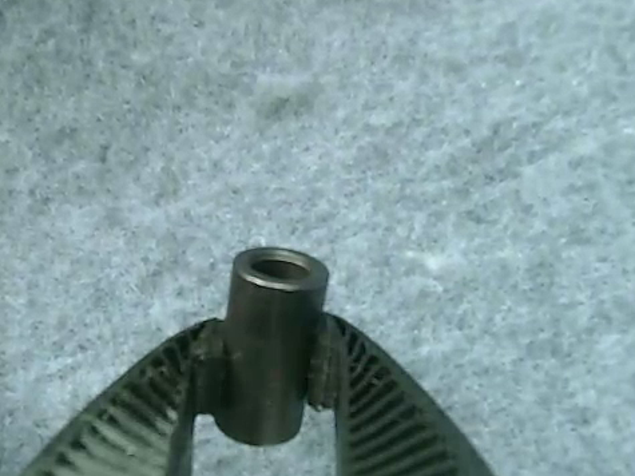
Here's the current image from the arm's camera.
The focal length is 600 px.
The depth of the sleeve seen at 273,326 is 0.105m.
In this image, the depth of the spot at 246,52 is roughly 0.159m.
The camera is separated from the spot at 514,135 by 0.145m.
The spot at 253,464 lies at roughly 0.154m from the camera.
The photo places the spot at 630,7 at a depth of 0.142m.
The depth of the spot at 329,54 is 0.154m.
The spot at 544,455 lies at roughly 0.142m from the camera.
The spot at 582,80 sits 0.143m from the camera.
